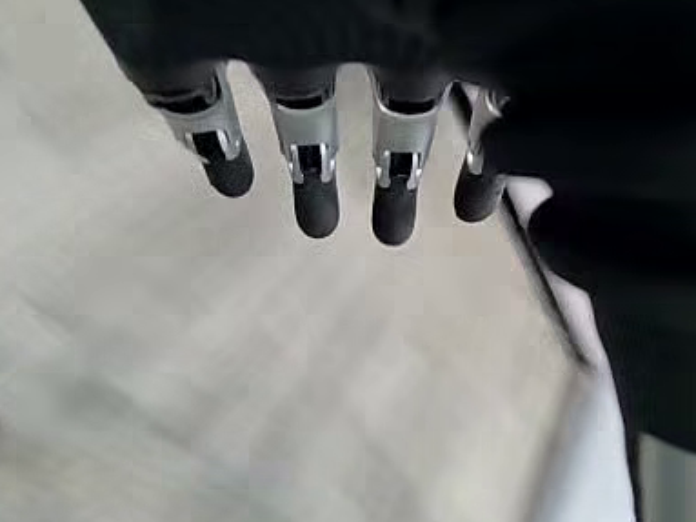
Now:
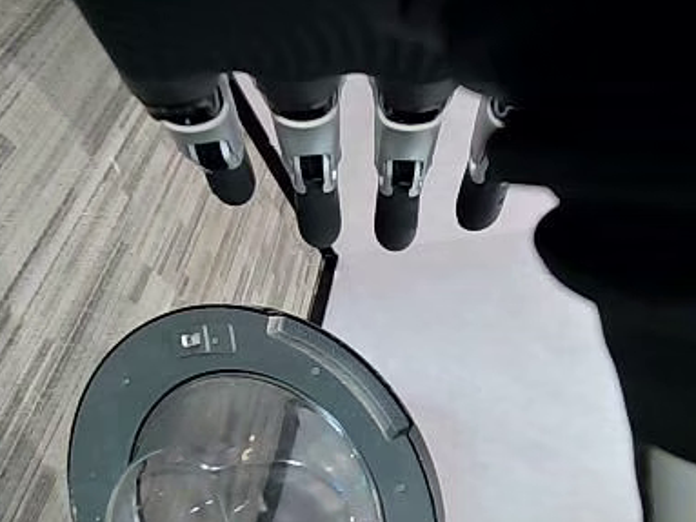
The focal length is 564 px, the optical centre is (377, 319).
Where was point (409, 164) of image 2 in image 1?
on the gripper
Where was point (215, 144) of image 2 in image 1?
on the gripper
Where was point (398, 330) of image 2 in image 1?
hidden
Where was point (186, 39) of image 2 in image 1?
on the gripper
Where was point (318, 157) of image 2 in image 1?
on the gripper
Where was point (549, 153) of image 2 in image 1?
on the gripper
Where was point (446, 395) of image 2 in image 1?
out of view
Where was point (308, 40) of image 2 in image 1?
on the gripper
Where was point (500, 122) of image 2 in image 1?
on the gripper
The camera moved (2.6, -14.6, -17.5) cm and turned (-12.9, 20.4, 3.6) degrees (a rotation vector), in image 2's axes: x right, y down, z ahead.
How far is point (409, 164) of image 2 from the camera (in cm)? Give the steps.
Match in image 1: it moves with the camera, so can't triangulate
Estimated depth ≈ 15.2 cm
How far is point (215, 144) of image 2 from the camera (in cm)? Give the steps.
Match in image 1: it moves with the camera, so can't triangulate
Estimated depth ≈ 14.0 cm
